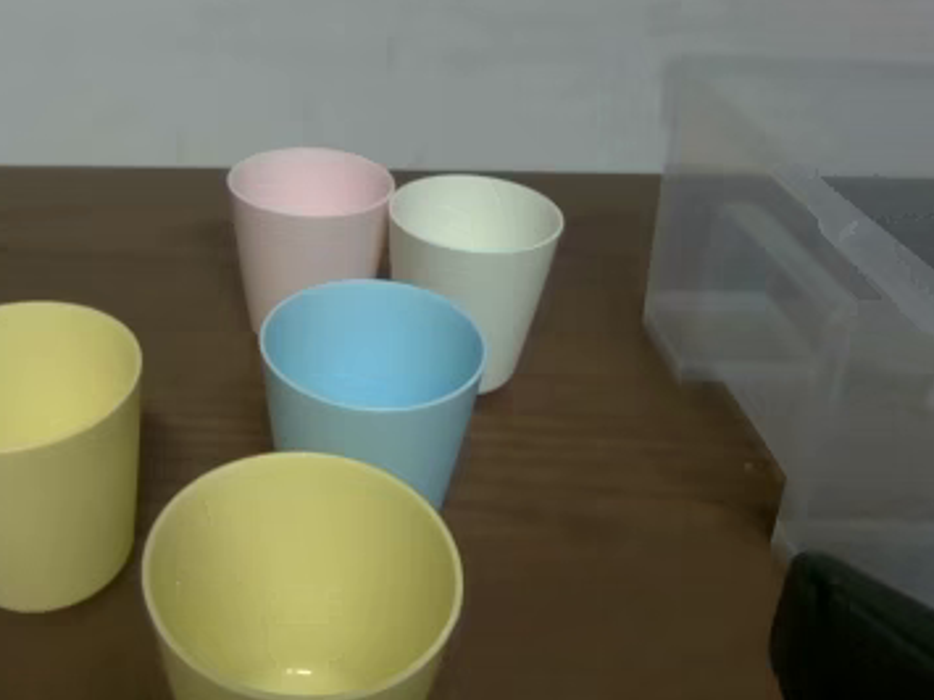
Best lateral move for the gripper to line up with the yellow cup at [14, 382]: left.
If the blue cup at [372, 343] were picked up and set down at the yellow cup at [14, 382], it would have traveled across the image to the left.
